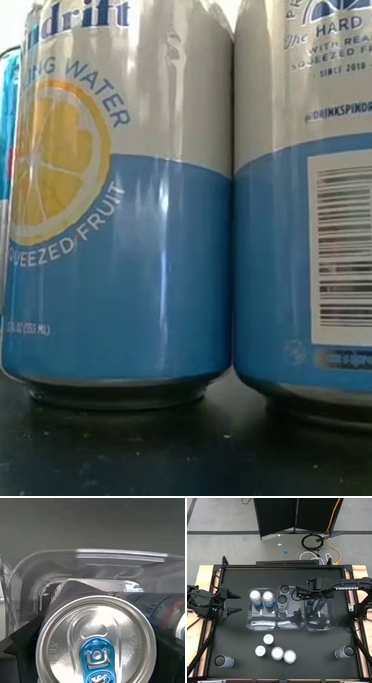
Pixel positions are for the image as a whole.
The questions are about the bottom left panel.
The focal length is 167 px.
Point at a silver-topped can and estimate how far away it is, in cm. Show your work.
Location: (96, 644)
Opposite edges: (38, 639), (155, 639)
Size in the image = 155 − 38 = 117 px
Actual size ≈ 5.1 cm
Depth = focal length × actual size ÷ size in the image = 167 × 5.1 ÷ 117 = 7.3 cm
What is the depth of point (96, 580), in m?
0.227
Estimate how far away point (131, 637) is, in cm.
7.4
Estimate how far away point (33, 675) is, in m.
0.072
